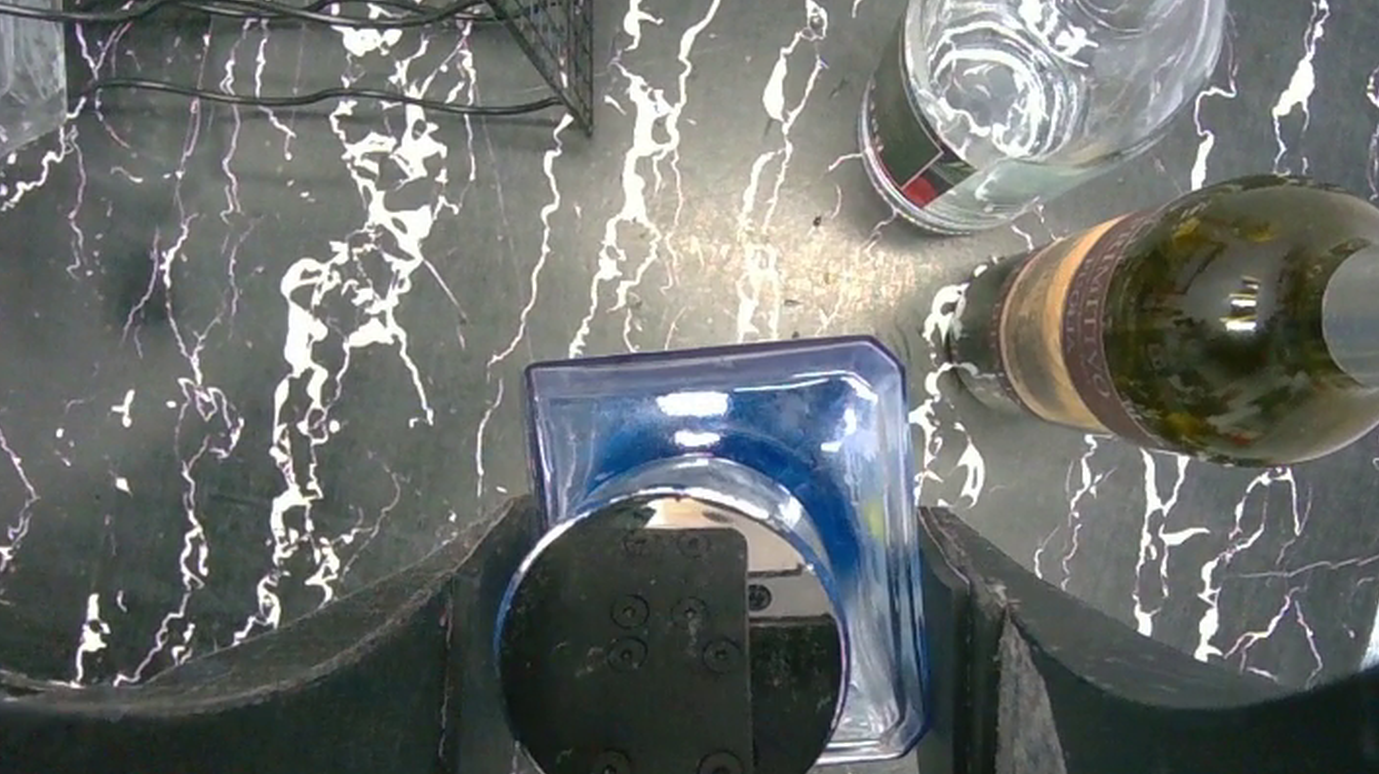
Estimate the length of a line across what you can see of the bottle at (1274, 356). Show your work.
True span ~ 6.8 cm
Edges: (1274, 178), (1274, 464)
Span in pixels = 464 - 178 = 286 px
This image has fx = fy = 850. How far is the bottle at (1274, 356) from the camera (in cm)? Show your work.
Depth = focal length * true span / span in pixels = 850 * 6.8 / 286 = 20.2 cm
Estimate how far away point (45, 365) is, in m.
0.37
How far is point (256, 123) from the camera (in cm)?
36.8
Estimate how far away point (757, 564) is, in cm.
9.9
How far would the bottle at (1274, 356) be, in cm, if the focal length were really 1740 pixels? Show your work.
Depth = focal length * true span / span in pixels = 1740 * 6.8 / 286 = 41.4 cm
